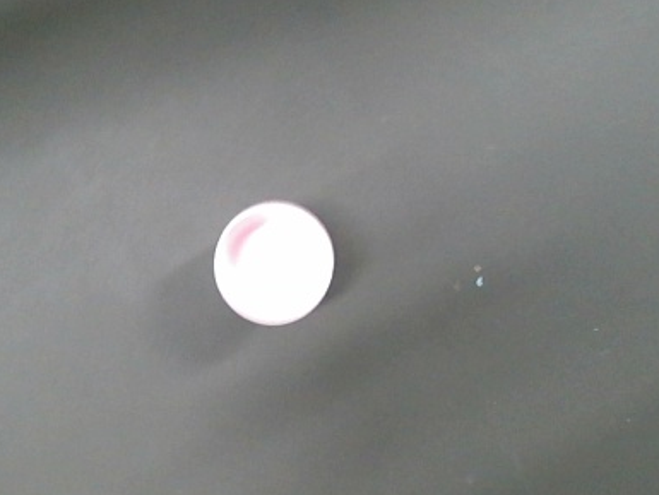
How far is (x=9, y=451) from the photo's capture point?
478 mm

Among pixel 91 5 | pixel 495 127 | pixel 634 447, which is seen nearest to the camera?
pixel 91 5

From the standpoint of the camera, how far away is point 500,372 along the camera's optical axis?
543mm

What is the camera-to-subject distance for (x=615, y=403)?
563 mm

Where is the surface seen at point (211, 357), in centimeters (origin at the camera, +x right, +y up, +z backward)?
(-9.1, -8.5, -50.2)

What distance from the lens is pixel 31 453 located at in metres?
0.48

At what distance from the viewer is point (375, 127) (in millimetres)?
514

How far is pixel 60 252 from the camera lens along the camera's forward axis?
478 mm

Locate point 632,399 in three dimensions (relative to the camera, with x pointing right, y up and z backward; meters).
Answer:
(0.257, -0.130, -0.565)

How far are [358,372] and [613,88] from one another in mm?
302

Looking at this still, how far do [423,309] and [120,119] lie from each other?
27.1 centimetres

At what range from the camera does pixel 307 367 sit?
1.691 ft

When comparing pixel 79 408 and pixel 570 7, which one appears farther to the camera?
pixel 570 7

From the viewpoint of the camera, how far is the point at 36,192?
0.47 metres

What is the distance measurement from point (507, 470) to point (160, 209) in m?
0.35

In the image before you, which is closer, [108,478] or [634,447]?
[108,478]

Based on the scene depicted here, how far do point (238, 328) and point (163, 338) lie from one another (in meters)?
0.06
